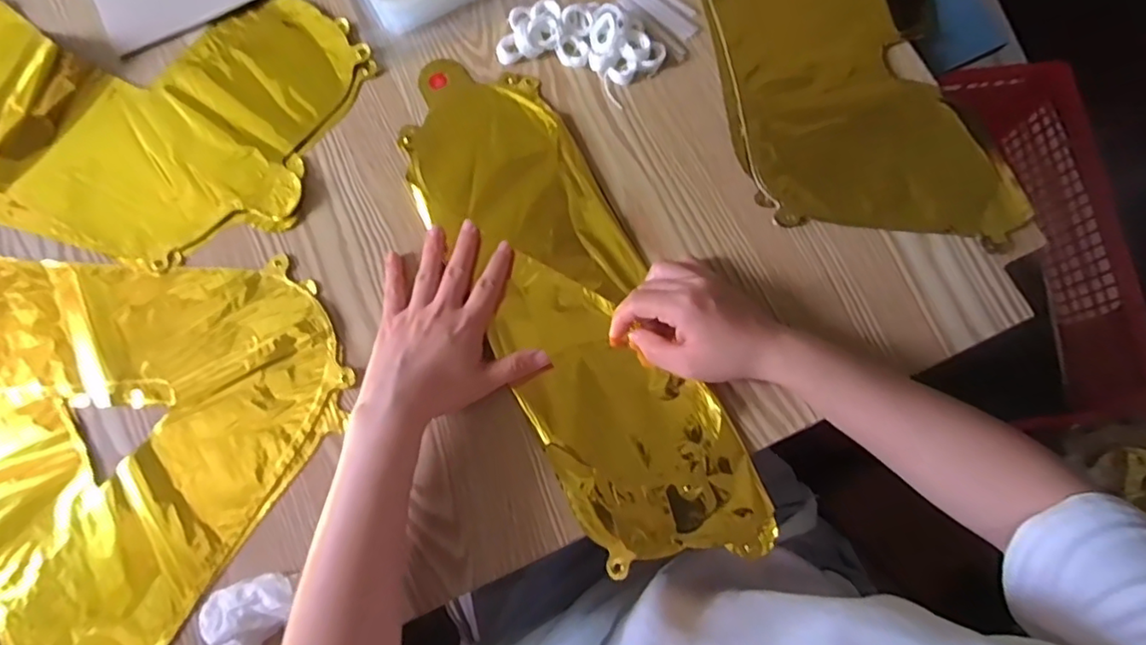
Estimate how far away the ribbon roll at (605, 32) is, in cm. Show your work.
Opposite edges: (606, 3), (606, 55)
Physical span ≈ 4.3 cm
Span in pixels = 55 - 3 = 52 px
Focal length ≈ 620 px
Depth = focal length * physical span / span in pixels = 620 * 4.3 / 52 = 51.3 cm
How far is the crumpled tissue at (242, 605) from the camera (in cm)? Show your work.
Opposite edges: (200, 608), (291, 608)
Physical span ≈ 6.0 cm
Span in pixels = 291 - 200 = 91 px
Depth = focal length * physical span / span in pixels = 620 * 6.0 / 91 = 40.9 cm
